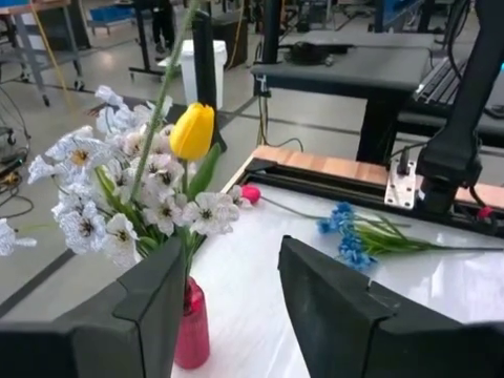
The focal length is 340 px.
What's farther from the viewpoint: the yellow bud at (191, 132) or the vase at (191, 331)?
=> My answer is the vase.
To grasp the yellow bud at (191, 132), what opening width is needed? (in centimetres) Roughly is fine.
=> 3 cm wide.
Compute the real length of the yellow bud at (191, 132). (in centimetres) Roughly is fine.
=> Around 5 cm long.
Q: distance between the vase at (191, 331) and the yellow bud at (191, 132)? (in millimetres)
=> I get 254 mm.
